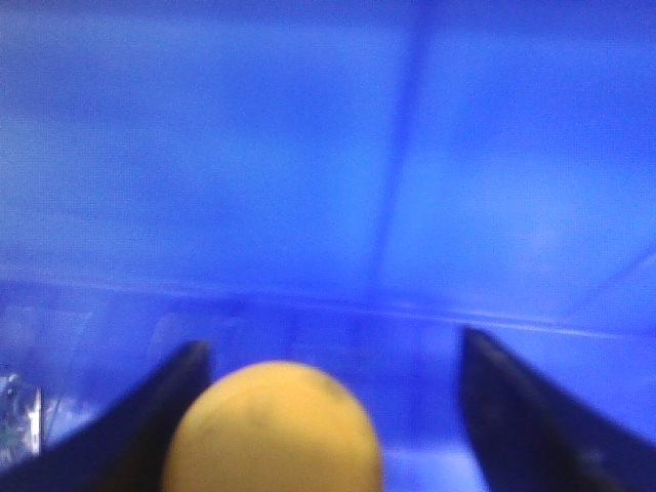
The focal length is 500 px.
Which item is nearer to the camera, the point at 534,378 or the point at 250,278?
the point at 534,378

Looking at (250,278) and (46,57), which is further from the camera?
(250,278)

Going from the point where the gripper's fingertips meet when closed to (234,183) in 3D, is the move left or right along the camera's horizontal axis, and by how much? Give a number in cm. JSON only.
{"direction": "left", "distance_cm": 2.2}

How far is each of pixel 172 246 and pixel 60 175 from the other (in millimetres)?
35

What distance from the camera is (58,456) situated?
7.1 centimetres

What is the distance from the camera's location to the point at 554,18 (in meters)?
0.067

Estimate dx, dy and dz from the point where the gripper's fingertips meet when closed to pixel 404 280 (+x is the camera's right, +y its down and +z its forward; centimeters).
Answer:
(2.0, -1.9, 2.6)

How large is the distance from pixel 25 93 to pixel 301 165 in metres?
0.051

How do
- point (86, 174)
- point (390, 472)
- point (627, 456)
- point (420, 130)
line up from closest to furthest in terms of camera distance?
1. point (627, 456)
2. point (420, 130)
3. point (86, 174)
4. point (390, 472)

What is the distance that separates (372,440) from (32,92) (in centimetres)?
8.7

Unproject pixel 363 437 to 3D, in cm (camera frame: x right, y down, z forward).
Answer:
(0.6, 3.6, 9.0)

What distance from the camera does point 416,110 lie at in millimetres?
84

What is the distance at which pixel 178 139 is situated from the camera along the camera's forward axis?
0.322 feet

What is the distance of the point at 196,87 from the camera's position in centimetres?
8.5

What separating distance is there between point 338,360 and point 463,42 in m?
0.119

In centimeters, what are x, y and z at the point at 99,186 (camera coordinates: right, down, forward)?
(-5.3, -1.1, 11.6)

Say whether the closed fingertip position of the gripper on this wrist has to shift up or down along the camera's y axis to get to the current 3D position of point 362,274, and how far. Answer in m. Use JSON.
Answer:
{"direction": "up", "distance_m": 0.021}

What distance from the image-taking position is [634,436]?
0.073 meters

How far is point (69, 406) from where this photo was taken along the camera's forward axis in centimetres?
16.3

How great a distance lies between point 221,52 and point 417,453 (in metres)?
0.130

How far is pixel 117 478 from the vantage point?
77 mm

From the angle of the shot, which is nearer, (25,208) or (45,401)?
(25,208)

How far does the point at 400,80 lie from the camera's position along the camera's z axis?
79 mm

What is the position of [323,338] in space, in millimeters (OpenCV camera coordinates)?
(-3, 35, 170)

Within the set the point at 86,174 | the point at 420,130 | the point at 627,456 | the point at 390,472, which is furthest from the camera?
the point at 390,472

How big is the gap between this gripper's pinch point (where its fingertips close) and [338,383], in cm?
2.2
